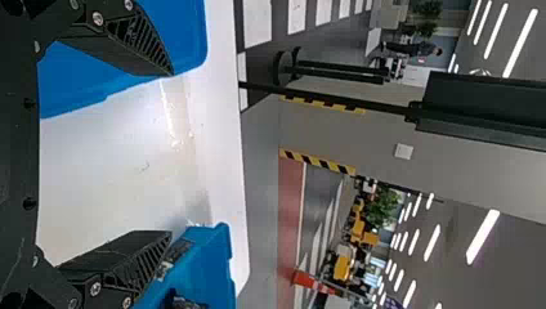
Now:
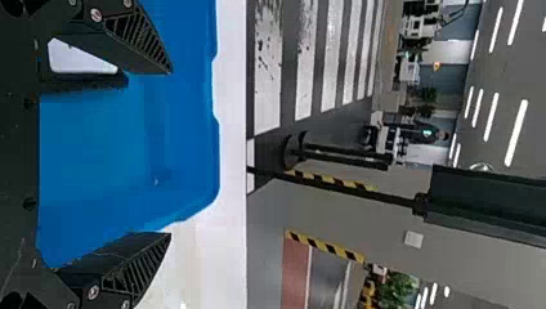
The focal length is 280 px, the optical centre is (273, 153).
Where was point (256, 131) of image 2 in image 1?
[247, 44]
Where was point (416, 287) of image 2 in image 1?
[401, 203]
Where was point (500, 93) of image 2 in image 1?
[509, 3]
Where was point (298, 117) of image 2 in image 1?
[291, 31]
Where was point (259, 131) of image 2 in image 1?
[250, 45]
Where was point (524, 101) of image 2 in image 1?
[534, 10]
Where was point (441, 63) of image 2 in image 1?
out of view
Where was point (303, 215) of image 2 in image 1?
[297, 134]
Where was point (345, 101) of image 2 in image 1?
[342, 14]
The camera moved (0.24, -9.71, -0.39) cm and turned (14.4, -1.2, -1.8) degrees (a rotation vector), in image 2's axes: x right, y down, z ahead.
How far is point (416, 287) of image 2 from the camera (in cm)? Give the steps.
In image 1: (401, 203)
Lens distortion: small
With the camera's turn undone = (401, 203) rotated by (-14.4, 1.2, 1.8) degrees = (416, 286)
Shift in y = 286 - 287 = -1 px, too small to triangulate
Depth by eye: about 933.4 cm
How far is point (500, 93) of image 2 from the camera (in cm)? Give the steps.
In image 1: (509, 3)
Lens distortion: small
With the camera's turn undone = (509, 3) rotated by (-14.4, 1.2, 1.8) degrees = (500, 89)
Shift in y = 89 - 93 = -4 px, too small to triangulate
Depth by eye: about 621.8 cm
